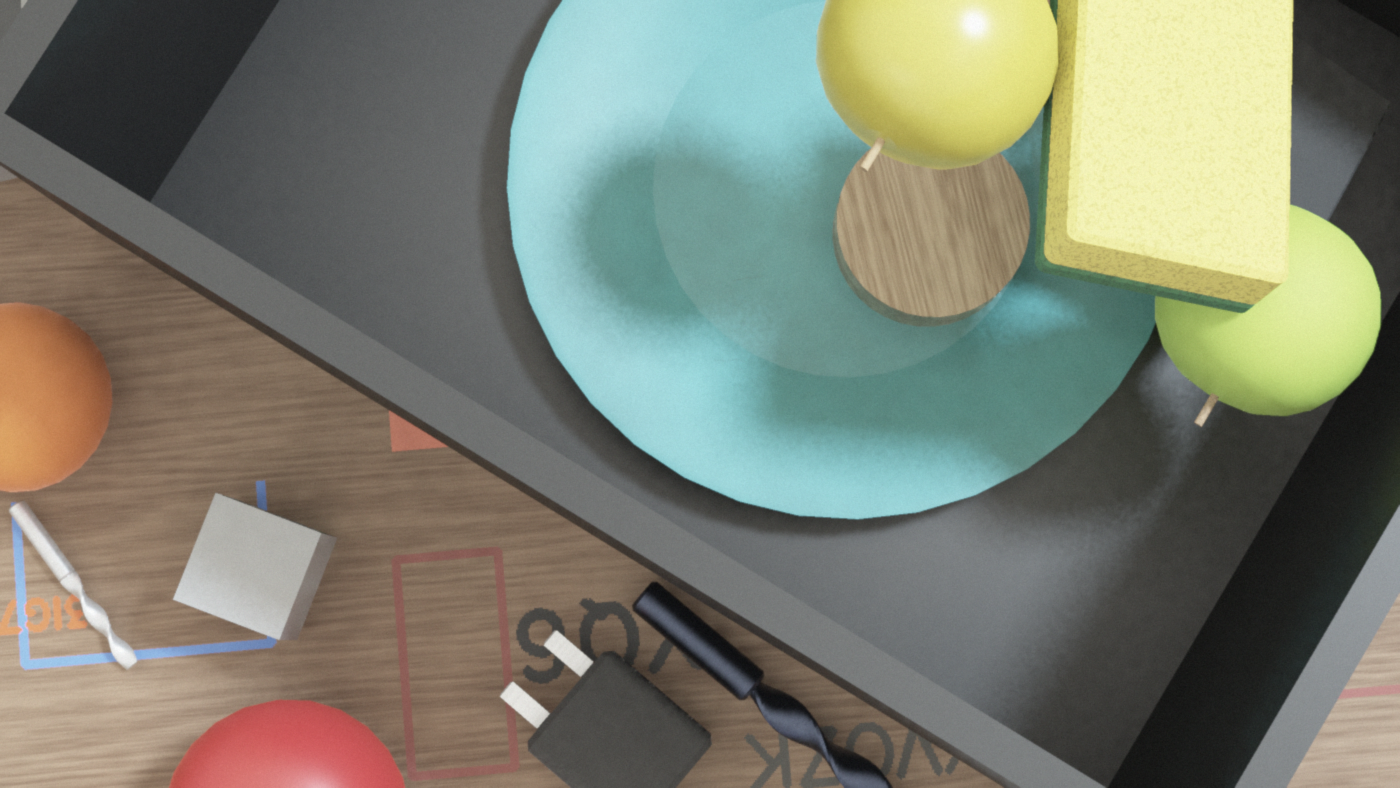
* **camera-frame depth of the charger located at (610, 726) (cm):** 80.2
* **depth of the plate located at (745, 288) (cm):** 83.3
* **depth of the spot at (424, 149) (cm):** 84.2
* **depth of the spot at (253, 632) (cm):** 82.9
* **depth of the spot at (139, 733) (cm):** 82.5
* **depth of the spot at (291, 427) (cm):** 83.5
